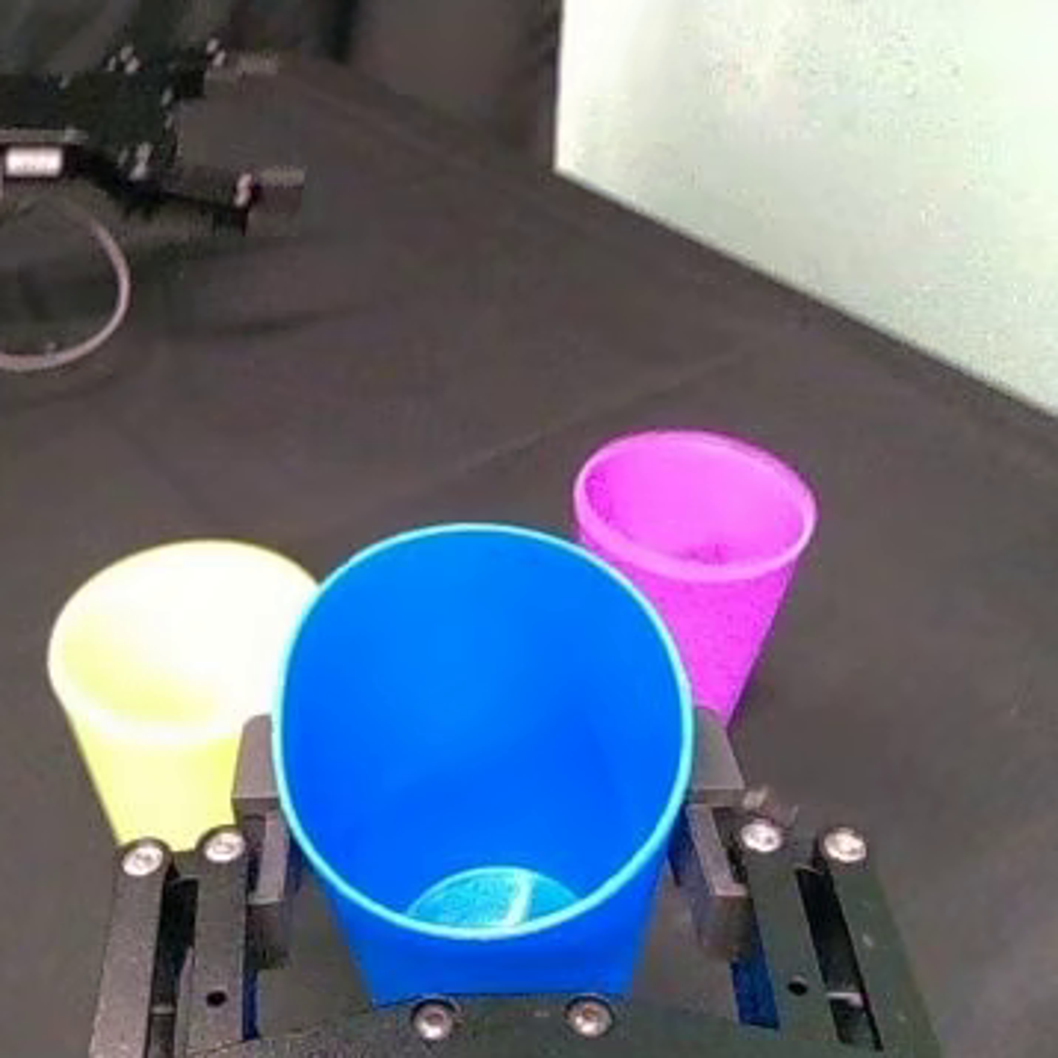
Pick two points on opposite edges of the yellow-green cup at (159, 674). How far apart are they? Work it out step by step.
Real span ~ 6.9 cm
Edges: (108, 817), (208, 542)
Apparent span = sqrt((208 - 108)**2 + (817 - 542)**2) = 293 px
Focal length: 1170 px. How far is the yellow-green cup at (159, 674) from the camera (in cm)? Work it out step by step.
Depth = focal length * real span / apparent span = 1170 * 6.9 / 293 = 27.6 cm
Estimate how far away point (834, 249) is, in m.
0.92
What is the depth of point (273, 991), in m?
0.28
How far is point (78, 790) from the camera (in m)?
0.33
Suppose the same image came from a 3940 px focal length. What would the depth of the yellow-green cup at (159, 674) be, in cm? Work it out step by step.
Depth = focal length * real span / apparent span = 3940 * 6.9 / 293 = 92.8 cm
